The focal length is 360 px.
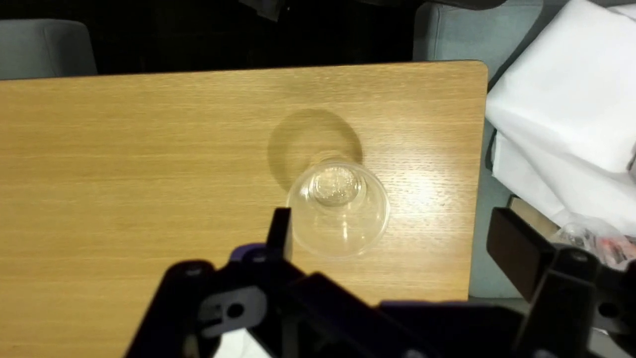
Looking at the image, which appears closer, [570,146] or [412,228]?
[412,228]

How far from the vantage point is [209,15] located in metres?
1.000

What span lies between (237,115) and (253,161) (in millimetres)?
52

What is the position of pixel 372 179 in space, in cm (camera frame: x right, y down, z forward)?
(5.7, -0.1, 40.0)

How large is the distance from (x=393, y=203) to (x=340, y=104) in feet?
0.415

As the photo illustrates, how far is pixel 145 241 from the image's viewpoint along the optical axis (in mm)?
426

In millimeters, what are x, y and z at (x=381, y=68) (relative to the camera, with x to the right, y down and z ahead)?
(60, -112, 364)

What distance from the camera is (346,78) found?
367mm

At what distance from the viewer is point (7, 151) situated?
15.40 inches

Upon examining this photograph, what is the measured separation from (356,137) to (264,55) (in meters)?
0.735

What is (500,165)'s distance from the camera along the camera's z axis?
0.676 m

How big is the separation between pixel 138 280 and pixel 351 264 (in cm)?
25.9

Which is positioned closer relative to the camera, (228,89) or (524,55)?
(228,89)

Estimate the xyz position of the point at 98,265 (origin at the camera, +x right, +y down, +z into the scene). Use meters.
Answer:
(-0.266, 0.102, 0.437)

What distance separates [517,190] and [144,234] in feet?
2.061

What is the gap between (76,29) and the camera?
70.4 centimetres

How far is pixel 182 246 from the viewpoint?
0.428 metres

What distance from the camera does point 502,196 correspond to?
715 millimetres

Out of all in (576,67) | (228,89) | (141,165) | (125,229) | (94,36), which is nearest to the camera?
(228,89)

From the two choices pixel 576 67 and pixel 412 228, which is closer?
pixel 412 228

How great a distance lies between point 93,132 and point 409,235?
36.3cm

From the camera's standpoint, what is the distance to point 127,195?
40.7 cm

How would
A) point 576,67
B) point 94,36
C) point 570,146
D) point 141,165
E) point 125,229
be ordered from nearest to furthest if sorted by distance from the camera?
1. point 141,165
2. point 125,229
3. point 576,67
4. point 570,146
5. point 94,36
